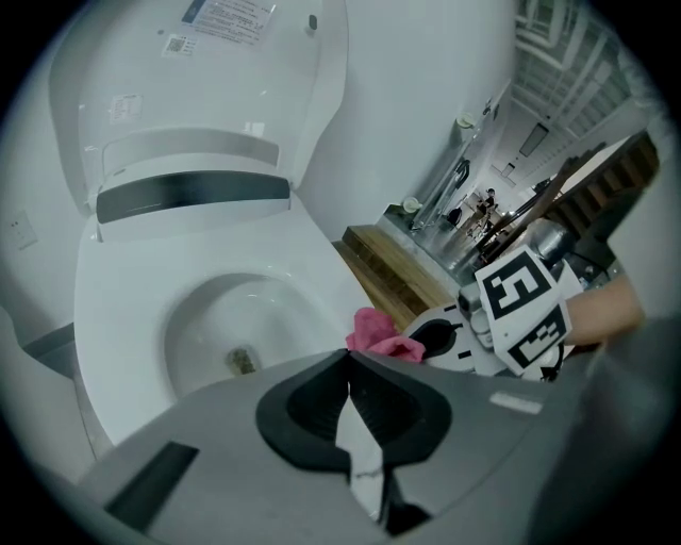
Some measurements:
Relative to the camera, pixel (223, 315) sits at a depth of 301 mm.
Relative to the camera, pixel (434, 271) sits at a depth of 1041 mm.
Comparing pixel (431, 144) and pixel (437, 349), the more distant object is pixel (431, 144).
